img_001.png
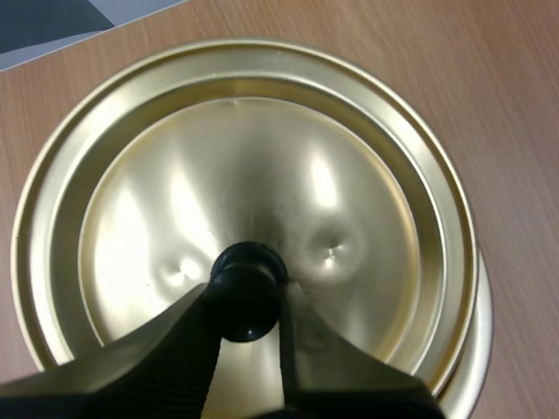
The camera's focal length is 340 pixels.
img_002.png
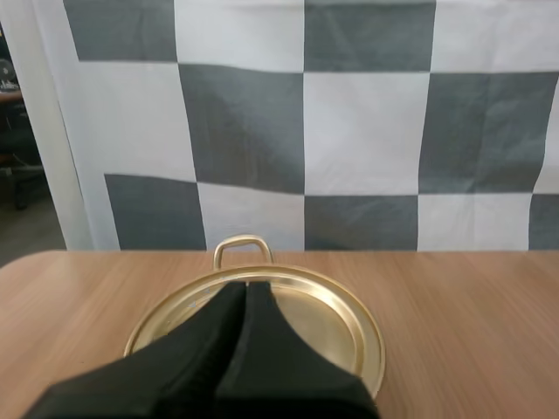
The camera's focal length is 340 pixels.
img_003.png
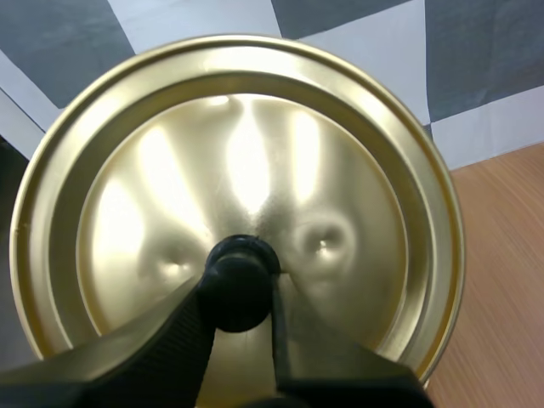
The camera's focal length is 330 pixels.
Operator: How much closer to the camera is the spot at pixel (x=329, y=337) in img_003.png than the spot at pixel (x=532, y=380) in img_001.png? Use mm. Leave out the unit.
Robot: 117
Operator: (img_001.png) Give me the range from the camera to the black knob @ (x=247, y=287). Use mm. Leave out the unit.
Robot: 109
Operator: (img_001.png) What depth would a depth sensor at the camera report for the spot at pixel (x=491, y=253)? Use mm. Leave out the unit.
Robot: 200
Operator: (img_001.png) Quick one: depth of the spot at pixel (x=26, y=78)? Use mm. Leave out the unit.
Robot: 260
